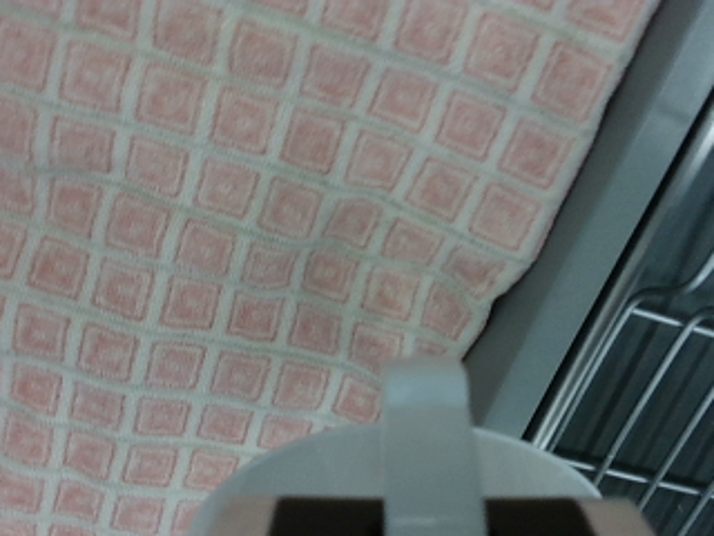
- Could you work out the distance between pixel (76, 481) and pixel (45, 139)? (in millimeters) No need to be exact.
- 127 mm
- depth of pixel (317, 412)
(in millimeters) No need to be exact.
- 251 mm
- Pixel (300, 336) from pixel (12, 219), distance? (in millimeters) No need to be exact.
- 101 mm
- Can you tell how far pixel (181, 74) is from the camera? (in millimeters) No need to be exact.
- 203 mm
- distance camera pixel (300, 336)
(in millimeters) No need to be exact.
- 241 mm
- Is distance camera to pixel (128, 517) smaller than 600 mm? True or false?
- True
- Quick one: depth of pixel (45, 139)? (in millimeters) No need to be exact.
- 209 mm
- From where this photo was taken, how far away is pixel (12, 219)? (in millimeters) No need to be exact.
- 221 mm
